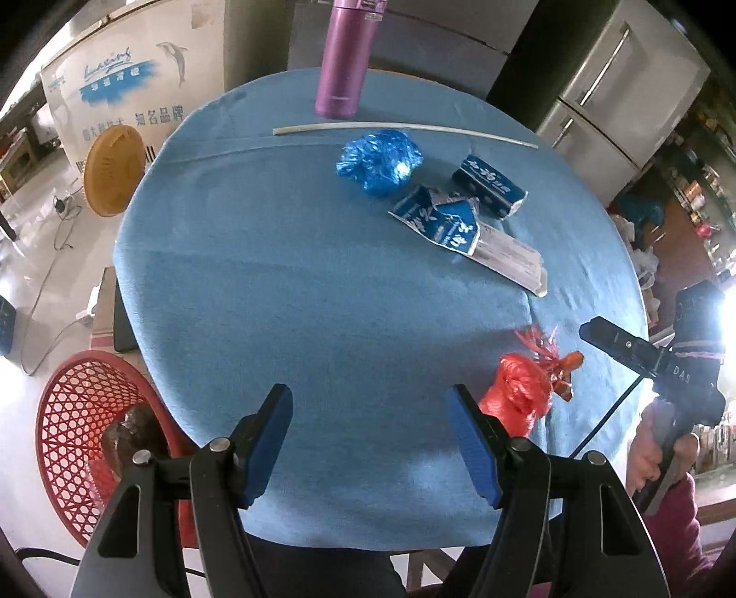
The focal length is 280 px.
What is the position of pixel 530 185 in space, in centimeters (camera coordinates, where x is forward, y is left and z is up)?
(39.0, -28.0, 22.7)

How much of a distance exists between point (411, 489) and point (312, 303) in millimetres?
156

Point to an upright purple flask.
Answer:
(342, 60)

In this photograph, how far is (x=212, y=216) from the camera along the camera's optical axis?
221 millimetres

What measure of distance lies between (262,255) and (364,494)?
19.7 centimetres

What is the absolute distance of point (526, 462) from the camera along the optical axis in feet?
0.206

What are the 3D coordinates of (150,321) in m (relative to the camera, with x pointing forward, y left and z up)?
(0.173, 0.170, -0.004)

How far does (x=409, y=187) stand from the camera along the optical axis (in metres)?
0.294

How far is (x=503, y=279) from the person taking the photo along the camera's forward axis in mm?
271

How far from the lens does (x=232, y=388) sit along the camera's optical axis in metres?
0.173

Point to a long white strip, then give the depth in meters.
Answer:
[405,125], 0.362 meters

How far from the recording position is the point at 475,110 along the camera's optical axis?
19.49 inches

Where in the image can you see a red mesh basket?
(69,414)

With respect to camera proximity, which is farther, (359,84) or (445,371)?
(359,84)

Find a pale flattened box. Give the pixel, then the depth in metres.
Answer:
(511,262), 0.258 metres

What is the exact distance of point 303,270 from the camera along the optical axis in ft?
0.726

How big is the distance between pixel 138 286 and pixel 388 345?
8.52 inches

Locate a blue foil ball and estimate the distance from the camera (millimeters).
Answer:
[379,161], 227 millimeters

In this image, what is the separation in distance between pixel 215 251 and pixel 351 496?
0.216 meters

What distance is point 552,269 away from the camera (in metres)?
0.307

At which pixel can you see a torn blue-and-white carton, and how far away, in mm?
[437,218], 262 mm

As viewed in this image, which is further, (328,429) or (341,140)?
(341,140)

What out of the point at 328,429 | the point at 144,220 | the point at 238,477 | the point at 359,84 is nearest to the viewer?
the point at 238,477
